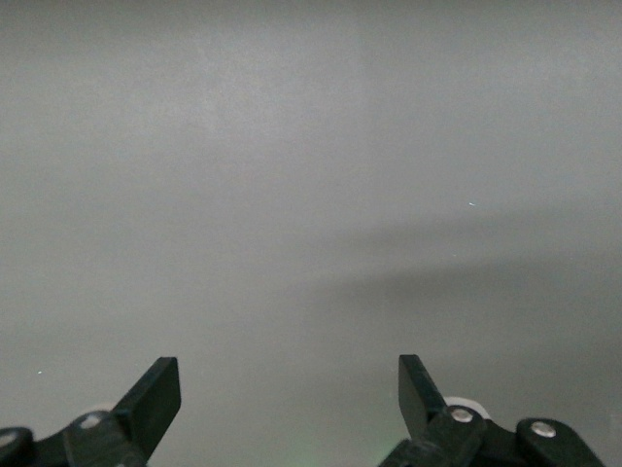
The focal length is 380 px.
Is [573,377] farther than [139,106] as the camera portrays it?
Yes

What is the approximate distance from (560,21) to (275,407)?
0.681 m

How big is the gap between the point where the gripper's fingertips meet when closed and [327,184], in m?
0.391

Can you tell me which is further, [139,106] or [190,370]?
[190,370]

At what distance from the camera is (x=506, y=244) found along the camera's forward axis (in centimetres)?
54.3

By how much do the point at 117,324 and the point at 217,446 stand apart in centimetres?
26.4

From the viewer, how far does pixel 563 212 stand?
0.532m

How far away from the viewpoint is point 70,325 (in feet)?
1.917

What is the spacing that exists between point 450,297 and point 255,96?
0.401 m

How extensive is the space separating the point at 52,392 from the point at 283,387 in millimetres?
379

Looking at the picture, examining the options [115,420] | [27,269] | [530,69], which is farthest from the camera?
[27,269]

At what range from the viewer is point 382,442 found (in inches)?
24.49

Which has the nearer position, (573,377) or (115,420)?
(115,420)

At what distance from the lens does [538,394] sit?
0.597m

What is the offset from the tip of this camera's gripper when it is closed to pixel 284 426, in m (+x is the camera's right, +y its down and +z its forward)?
(-0.039, 0.249, 0.454)

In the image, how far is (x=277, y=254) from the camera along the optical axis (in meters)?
0.553

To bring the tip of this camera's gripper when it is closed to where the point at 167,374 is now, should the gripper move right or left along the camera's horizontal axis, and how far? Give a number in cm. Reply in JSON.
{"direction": "left", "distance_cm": 4.4}

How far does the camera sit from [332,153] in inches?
20.46

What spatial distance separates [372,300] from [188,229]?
29.2 cm

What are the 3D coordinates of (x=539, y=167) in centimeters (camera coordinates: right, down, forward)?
(31.3, -9.7, 51.8)

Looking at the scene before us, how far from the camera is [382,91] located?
50.0 cm

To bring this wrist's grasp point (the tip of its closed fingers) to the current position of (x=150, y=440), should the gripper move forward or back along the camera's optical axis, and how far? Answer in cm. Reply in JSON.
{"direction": "back", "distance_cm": 3.7}

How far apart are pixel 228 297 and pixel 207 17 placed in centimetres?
38.5

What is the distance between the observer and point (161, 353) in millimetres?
593

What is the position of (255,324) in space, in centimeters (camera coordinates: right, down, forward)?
(-9.0, 13.3, 57.8)

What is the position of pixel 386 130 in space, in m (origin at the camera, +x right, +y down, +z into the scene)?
(0.098, -0.145, 0.511)

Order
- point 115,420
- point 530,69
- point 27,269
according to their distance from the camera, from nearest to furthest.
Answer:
point 115,420, point 530,69, point 27,269
